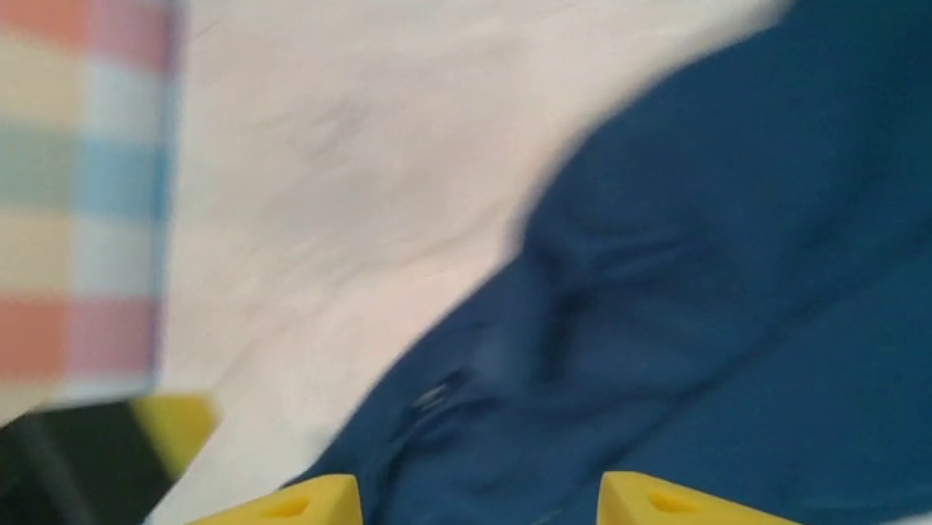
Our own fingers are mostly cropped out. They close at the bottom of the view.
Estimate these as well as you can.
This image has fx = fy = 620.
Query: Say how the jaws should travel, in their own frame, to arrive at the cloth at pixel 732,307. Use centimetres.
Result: 10.8 centimetres to the right, 5.5 centimetres down and 15.6 centimetres forward.
